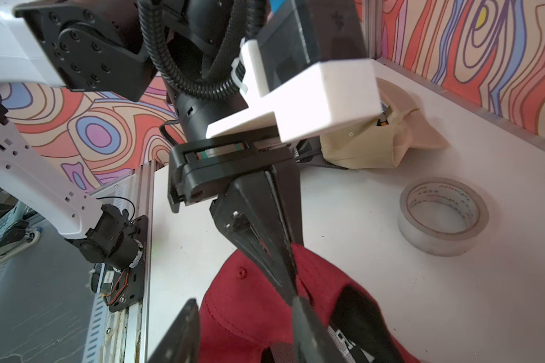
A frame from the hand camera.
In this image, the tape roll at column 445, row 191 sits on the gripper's right.
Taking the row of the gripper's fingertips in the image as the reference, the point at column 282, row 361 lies below it.
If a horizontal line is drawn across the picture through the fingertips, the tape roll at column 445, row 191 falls above it.
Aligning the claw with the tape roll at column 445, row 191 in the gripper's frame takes 0.300 metres right and 0.102 metres down.
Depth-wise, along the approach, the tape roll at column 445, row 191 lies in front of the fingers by 0.258 metres.
